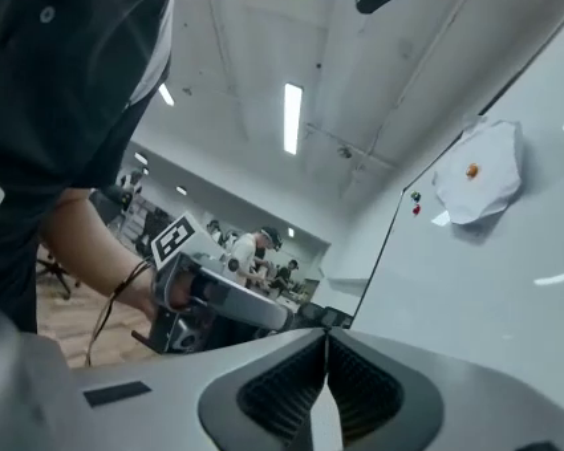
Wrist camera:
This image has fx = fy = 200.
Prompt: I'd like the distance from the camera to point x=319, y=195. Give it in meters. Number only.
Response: 4.18

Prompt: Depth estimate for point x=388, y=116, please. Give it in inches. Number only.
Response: 76

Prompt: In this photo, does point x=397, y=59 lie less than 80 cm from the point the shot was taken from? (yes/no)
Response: No

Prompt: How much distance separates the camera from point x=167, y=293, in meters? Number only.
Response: 0.20

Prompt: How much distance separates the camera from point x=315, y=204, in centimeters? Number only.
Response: 416

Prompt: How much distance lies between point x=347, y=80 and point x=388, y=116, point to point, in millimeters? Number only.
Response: 621

